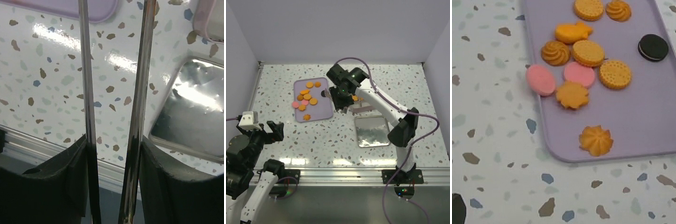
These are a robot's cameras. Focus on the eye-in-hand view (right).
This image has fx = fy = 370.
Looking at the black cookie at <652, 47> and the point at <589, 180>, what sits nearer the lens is the point at <589, 180>.
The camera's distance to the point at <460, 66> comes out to 0.505 meters.
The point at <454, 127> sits 0.456 meters from the camera.
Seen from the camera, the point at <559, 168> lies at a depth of 0.449 meters.
